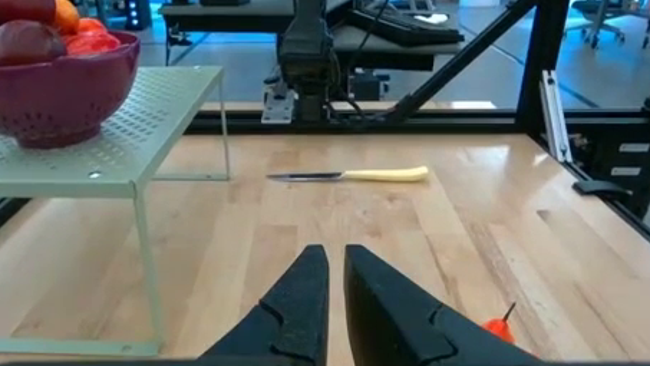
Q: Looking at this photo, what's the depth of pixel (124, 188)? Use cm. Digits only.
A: 29.0
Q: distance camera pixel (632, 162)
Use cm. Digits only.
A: 81.7
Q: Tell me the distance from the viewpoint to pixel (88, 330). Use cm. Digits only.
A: 37.3
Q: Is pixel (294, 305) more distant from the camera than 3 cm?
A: yep
